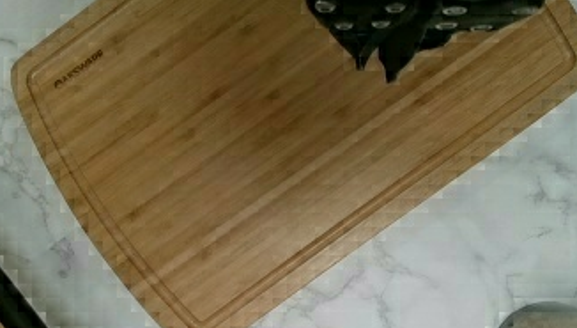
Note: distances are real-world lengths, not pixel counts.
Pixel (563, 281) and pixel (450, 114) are 160 mm apart.
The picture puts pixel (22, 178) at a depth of 476 mm.
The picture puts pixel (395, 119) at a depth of 448 mm.
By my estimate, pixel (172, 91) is 461 mm from the camera.
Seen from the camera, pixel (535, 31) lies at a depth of 443 mm.
